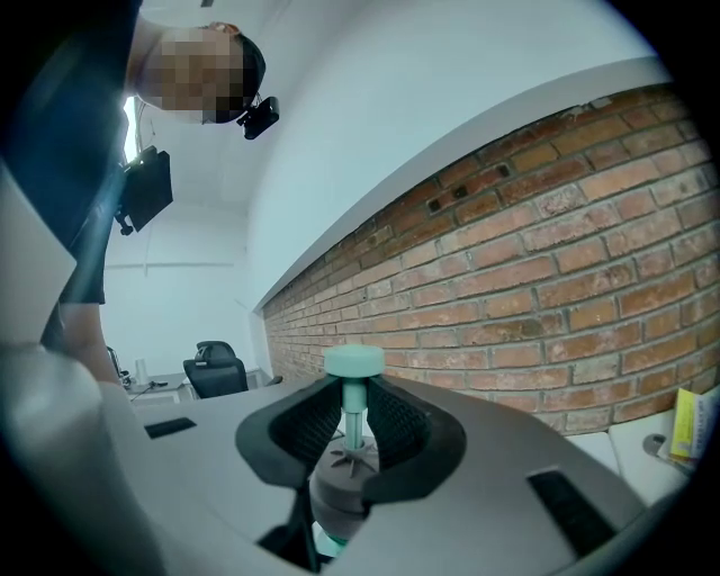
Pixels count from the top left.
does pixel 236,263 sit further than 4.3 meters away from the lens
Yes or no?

no

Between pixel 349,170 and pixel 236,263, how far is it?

2.456 meters

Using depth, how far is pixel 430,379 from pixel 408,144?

0.598 meters

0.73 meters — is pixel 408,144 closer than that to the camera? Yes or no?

yes

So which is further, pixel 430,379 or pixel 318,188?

pixel 318,188

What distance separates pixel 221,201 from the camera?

2.095 meters

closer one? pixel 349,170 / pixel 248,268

pixel 349,170

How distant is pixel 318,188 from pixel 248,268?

2.100 meters

